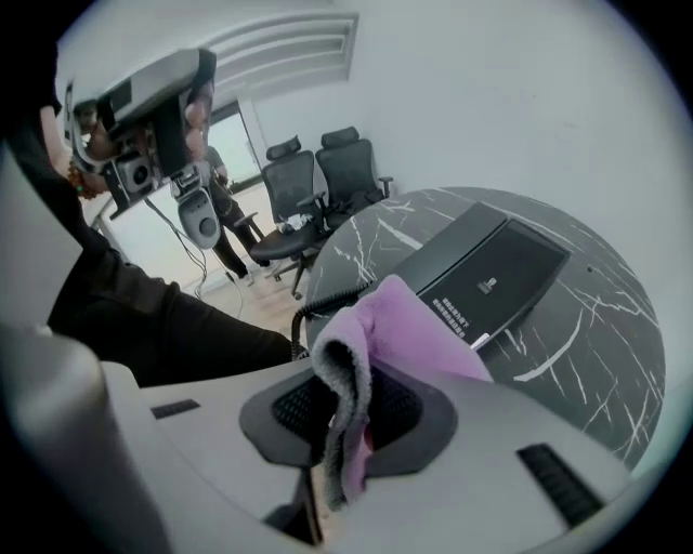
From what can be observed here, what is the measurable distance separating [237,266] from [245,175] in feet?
3.501

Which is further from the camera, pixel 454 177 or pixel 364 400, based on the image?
pixel 454 177

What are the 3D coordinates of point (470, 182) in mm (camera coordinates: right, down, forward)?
(583, -450, 627)

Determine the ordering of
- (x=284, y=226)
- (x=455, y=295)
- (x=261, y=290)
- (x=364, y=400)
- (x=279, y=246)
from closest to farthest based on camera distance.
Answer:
(x=364, y=400)
(x=455, y=295)
(x=279, y=246)
(x=284, y=226)
(x=261, y=290)

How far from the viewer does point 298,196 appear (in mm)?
1272

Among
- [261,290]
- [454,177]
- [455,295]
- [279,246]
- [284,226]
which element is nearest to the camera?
[455,295]

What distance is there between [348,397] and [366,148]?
1716 millimetres

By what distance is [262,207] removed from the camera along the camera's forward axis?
5.470 feet

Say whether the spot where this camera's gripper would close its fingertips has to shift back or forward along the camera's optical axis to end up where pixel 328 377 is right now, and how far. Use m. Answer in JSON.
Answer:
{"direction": "back", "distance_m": 0.031}

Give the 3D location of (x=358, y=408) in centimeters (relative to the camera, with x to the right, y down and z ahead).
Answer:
(0.5, 7.4, 7.5)

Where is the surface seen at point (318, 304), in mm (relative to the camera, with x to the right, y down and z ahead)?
(-42, 40, 216)

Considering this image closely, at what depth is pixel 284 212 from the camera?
135.6 cm

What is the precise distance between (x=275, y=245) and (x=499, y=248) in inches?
47.34

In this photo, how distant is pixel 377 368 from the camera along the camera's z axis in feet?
0.258

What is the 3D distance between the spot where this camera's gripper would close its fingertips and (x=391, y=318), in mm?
42

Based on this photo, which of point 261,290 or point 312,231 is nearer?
point 312,231

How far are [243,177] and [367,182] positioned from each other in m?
1.445

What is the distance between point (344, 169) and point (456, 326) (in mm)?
1600

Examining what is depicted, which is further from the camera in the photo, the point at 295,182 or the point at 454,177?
the point at 295,182

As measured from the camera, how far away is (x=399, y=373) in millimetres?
72

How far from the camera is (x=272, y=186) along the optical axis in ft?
4.190

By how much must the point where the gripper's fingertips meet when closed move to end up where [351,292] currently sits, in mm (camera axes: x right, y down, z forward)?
(8, -29, 113)

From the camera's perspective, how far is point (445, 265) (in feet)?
0.480

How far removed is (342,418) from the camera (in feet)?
0.242

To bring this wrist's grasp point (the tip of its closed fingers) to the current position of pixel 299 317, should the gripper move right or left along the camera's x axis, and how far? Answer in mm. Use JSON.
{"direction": "left", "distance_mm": 63}

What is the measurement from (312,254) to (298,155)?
86.4 cm

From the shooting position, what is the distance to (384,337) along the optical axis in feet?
0.354
